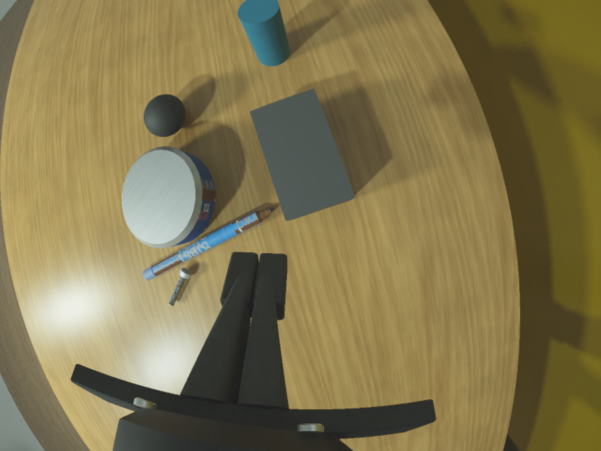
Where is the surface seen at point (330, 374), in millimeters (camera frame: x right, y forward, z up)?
(28, 226, -139)

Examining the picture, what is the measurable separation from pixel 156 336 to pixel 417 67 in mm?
373

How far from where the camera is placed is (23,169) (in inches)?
10.19

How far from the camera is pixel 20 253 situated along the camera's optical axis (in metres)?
0.266

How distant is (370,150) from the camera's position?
21.4 cm

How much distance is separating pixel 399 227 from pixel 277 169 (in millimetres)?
110

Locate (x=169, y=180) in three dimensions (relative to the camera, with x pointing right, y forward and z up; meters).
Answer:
(-0.104, 0.195, 0.035)

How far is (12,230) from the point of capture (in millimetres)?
268

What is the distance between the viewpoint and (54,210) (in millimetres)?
251

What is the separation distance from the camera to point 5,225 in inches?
10.65

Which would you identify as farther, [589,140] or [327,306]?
[589,140]

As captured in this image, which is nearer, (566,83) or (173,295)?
(173,295)

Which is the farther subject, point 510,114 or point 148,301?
point 510,114

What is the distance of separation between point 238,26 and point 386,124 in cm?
18.1

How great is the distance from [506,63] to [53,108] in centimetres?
86.5

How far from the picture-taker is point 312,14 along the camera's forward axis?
0.694 ft

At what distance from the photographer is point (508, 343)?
20.7 centimetres
